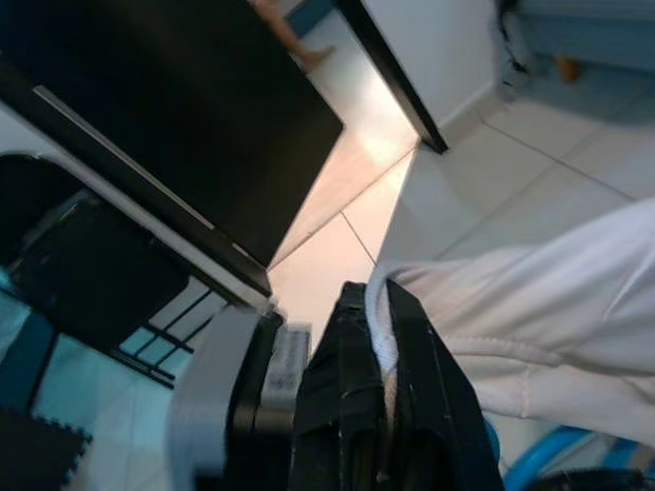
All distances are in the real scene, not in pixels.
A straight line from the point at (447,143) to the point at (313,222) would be 48.8 cm long.
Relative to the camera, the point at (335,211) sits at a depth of 137.5 cm.
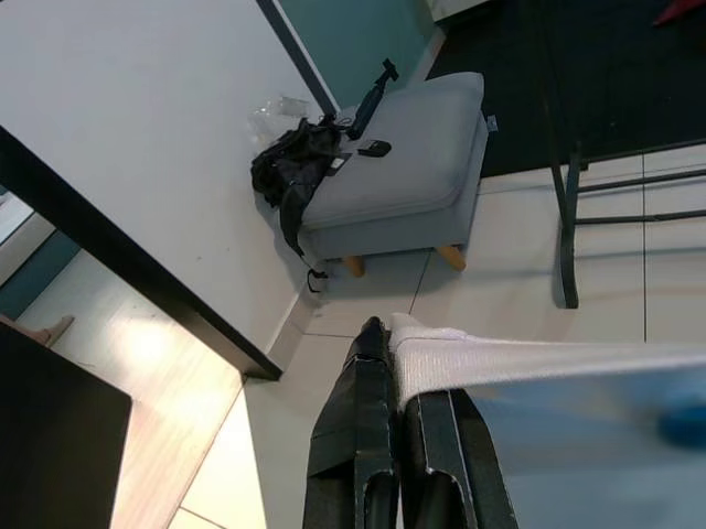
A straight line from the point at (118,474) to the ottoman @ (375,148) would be 109.8 cm long.
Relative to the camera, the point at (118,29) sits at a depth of 87.8 cm.
